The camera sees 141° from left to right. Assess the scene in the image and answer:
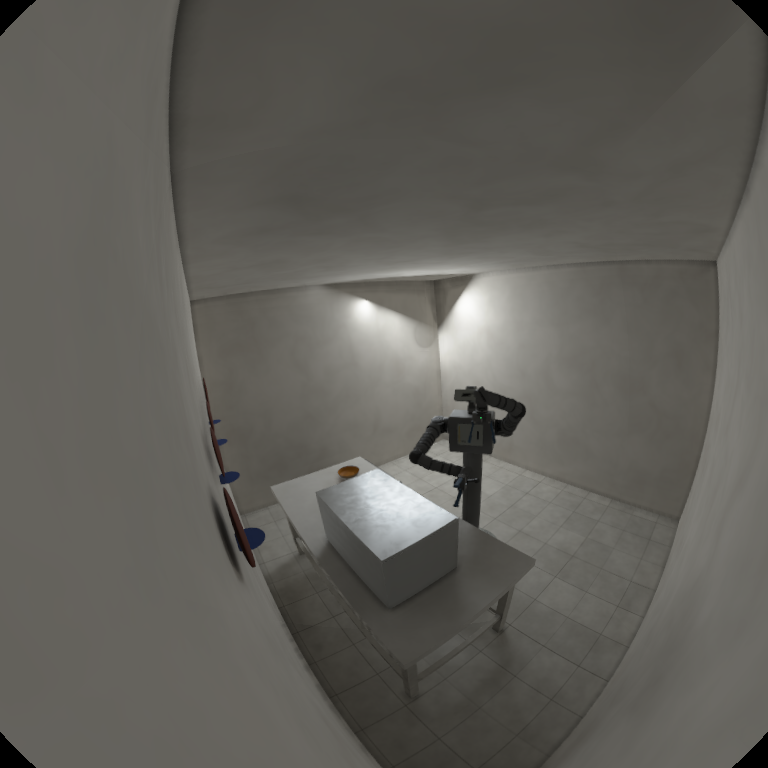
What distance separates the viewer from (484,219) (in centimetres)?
123.3

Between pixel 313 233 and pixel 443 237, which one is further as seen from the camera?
pixel 443 237

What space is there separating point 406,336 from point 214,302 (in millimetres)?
2459

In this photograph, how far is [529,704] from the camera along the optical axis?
0.947 metres

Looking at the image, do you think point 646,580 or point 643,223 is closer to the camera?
point 643,223

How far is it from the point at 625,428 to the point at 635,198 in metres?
2.505

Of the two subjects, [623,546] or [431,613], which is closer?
[431,613]

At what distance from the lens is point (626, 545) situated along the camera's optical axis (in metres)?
1.930

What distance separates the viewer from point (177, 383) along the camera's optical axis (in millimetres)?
427

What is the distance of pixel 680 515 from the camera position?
1895 millimetres

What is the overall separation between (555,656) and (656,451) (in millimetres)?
2087

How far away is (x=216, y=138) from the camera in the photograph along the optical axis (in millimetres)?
408

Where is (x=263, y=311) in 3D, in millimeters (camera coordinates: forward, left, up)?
(3075, 1274, 766)

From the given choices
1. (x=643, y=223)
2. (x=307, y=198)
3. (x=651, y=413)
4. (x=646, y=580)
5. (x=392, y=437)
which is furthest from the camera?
(x=392, y=437)

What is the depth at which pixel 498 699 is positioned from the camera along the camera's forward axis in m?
1.041

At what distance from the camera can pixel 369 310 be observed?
3792 millimetres

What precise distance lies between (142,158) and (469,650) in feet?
8.004

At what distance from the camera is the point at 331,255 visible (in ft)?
6.002

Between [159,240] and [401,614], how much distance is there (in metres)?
1.585

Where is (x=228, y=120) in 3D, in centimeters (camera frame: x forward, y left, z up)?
(36.4, 27.6, 46.7)

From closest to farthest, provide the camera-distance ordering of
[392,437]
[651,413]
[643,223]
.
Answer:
[643,223] → [651,413] → [392,437]

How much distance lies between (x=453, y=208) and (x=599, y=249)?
1.506 meters

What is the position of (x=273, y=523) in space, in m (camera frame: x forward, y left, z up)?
(3.043, 1.210, -1.528)
